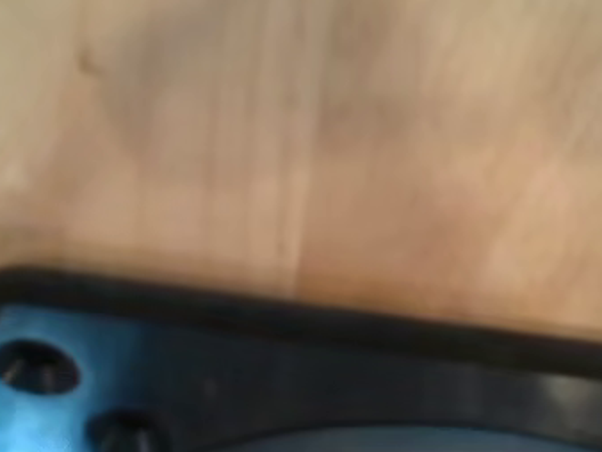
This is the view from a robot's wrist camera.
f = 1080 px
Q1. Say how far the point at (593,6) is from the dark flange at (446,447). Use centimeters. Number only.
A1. 5.7

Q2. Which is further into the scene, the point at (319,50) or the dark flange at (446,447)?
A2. dark flange at (446,447)

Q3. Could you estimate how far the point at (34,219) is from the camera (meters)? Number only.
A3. 0.130

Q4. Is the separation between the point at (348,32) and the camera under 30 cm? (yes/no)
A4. Yes.

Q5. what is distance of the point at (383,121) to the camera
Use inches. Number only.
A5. 4.6

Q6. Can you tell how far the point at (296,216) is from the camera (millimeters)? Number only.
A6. 126

